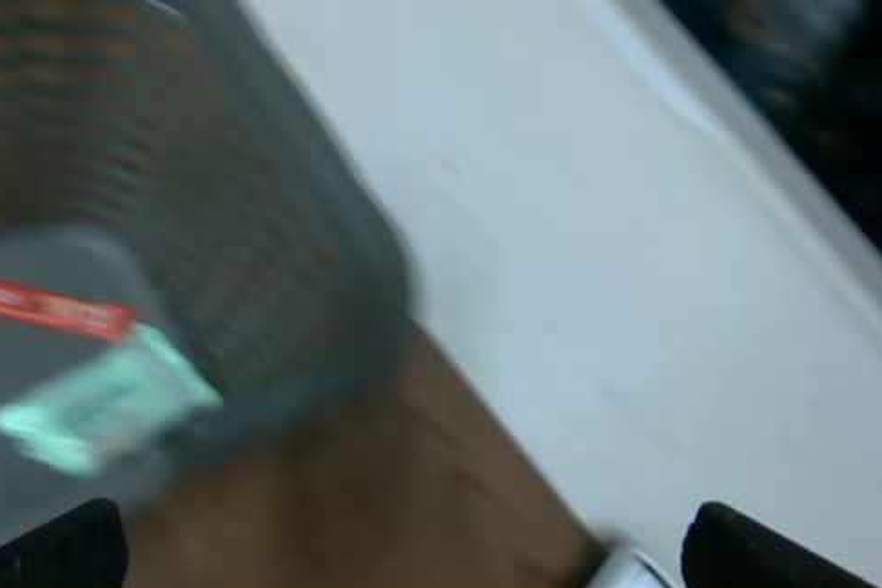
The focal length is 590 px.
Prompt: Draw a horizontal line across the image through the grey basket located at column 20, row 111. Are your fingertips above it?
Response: no

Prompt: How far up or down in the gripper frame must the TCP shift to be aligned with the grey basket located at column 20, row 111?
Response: up by 31 millimetres

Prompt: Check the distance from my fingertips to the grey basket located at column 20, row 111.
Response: approximately 413 millimetres

